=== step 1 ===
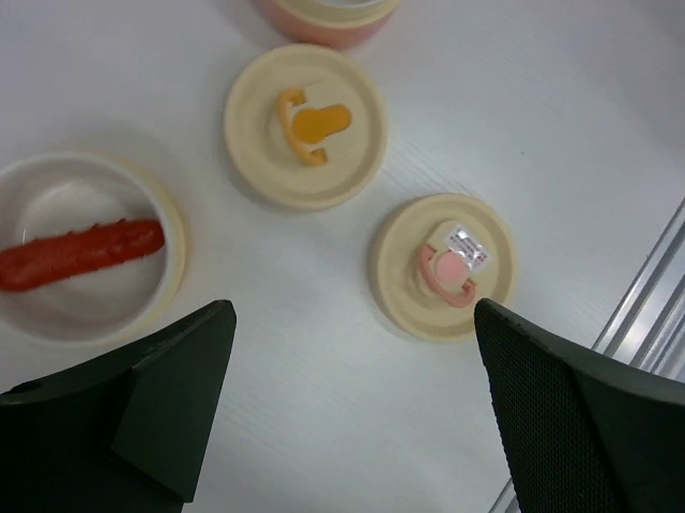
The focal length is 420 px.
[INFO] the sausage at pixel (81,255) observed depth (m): 0.24
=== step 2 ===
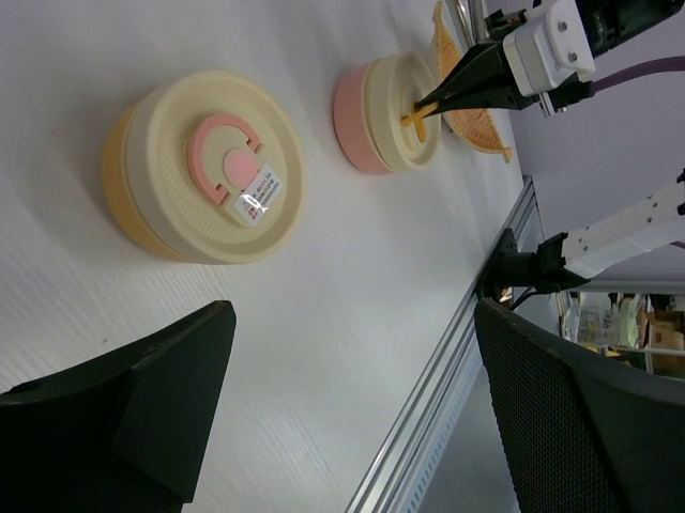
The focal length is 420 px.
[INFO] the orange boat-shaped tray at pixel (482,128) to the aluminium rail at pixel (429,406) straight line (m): 0.43
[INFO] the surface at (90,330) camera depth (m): 0.25
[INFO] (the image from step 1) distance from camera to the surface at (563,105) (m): 0.35
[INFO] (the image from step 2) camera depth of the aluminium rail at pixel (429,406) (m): 0.57
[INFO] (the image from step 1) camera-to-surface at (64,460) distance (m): 0.07
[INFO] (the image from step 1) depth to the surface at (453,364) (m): 0.34
